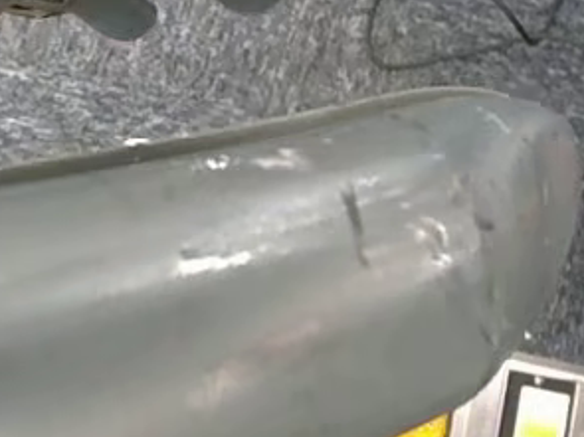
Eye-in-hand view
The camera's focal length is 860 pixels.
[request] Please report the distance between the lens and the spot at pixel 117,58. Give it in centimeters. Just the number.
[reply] 79.1
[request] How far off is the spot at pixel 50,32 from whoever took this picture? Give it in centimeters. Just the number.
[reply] 79.2
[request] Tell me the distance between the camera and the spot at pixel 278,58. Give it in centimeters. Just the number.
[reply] 79.4
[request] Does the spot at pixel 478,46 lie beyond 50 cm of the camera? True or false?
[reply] True
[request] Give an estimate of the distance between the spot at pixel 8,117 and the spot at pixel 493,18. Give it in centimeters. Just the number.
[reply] 46.2
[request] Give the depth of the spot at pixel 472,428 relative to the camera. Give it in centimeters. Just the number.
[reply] 72.9
